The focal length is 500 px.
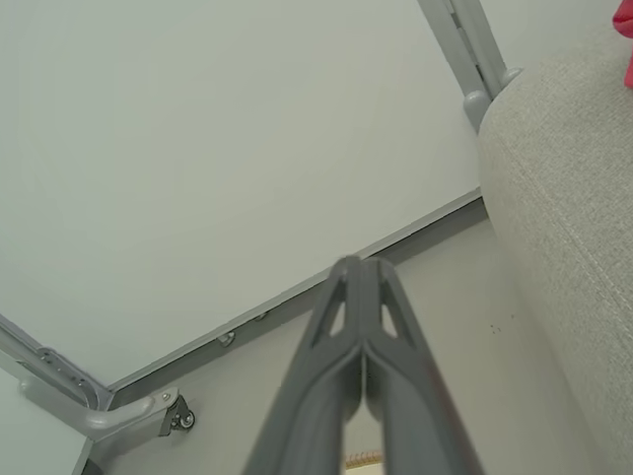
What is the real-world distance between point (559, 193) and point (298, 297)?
79.5cm

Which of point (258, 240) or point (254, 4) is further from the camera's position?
point (258, 240)

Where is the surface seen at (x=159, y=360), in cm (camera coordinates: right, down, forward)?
(-33.3, 26.4, 107.8)

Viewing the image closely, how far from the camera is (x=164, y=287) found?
3.195 feet

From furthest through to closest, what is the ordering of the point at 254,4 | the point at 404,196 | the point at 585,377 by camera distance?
the point at 404,196
the point at 254,4
the point at 585,377

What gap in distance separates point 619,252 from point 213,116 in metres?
0.655

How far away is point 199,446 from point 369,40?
0.761m

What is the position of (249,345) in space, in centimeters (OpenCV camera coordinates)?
(-14.3, 23.1, 106.7)

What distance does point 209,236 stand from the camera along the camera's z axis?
914 mm

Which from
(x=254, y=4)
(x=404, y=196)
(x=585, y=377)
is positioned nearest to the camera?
(x=585, y=377)

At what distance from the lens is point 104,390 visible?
3.662ft

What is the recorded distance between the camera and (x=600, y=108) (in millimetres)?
348

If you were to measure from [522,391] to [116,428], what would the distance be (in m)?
0.757

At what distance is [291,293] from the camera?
985mm

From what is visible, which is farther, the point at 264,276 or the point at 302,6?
the point at 264,276

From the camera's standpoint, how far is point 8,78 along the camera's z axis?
0.763m

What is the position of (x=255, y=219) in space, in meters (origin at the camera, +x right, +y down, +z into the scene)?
(-0.109, -0.031, 0.895)

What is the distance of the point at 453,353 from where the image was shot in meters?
0.723

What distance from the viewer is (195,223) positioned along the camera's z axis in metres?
0.899

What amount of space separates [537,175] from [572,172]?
36 millimetres

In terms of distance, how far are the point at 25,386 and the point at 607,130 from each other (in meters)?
0.995

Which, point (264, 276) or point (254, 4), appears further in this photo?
point (264, 276)

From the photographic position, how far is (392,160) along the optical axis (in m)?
0.833
